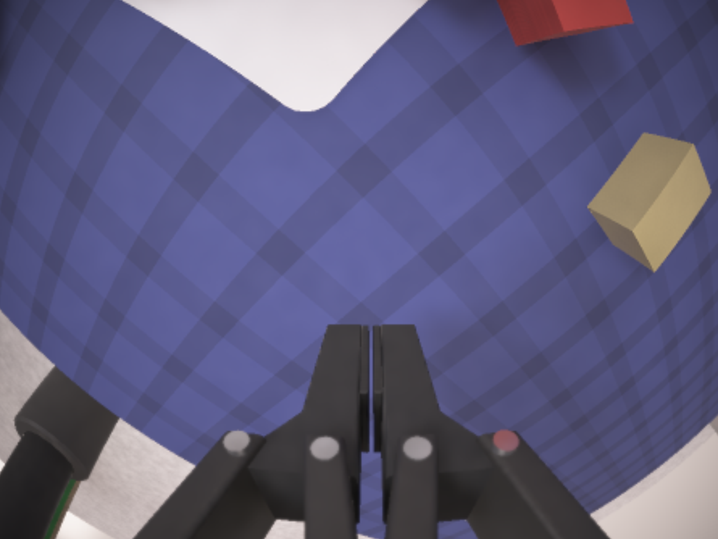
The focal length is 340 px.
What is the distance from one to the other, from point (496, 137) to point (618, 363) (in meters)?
0.175

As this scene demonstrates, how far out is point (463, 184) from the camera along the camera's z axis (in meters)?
0.126

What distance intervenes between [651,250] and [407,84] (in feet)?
0.389

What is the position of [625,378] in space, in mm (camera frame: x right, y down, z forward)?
(191, 76, 183)

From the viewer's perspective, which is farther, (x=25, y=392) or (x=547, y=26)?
(x=25, y=392)

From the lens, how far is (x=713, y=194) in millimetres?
124

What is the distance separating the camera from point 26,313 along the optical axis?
5.74 inches

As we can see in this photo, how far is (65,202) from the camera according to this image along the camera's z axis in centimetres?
12.0

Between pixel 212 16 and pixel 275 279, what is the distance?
0.363ft

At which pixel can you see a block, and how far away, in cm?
(652,199), 9.7 cm

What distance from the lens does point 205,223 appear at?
5.11 inches

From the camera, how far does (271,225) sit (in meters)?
0.131

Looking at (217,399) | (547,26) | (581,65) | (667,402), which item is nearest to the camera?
(547,26)

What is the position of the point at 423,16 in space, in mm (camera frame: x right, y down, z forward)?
(22, -92, 98)

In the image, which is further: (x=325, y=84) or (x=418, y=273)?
(x=418, y=273)

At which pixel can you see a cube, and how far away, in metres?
(559, 4), 0.067 metres

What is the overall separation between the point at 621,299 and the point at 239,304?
20.3cm

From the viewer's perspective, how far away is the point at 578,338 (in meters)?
0.163

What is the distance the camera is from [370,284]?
14.4 cm
